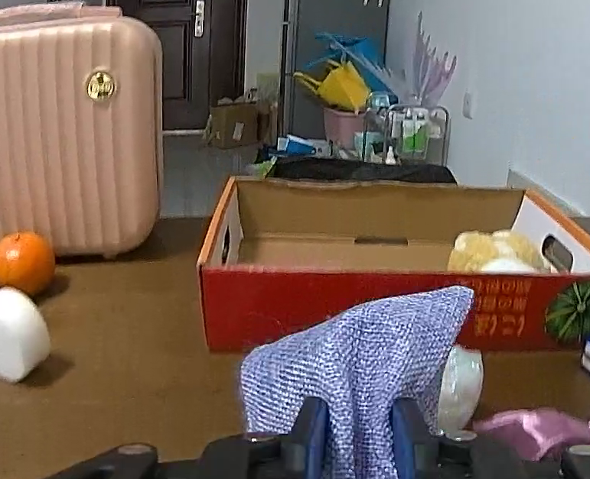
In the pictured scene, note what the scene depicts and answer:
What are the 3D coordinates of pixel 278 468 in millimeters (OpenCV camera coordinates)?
(-4, 42, 98)

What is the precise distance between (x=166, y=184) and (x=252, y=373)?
3.432 metres

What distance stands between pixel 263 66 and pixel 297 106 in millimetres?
1774

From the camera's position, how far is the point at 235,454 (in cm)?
9.2

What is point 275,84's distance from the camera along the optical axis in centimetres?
452.7

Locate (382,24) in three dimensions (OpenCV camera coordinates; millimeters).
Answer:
(455, -1191, 2970)

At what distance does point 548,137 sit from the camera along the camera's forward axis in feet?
4.663

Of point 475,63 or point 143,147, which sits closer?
point 143,147

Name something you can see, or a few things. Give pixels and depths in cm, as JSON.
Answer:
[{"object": "yellow plush", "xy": [491, 250], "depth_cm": 46.6}, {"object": "white roll", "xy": [9, 334], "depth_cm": 35.1}, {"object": "pink satin cap", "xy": [549, 429], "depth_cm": 23.6}, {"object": "pink suitcase", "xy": [21, 135], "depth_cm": 49.6}, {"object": "red cardboard box", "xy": [301, 292], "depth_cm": 39.4}, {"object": "lilac woven drawstring pouch", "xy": [365, 364], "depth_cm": 16.0}]

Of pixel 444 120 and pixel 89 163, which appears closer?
pixel 89 163

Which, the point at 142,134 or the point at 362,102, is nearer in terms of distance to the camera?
the point at 142,134

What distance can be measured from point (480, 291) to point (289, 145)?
106.49 inches

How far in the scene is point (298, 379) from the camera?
159mm

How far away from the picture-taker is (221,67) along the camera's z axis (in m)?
4.661

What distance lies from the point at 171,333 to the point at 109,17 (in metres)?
0.307

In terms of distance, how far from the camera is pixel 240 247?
0.597 metres

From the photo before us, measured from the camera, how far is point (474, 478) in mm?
85

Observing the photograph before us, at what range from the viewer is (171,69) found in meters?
4.603
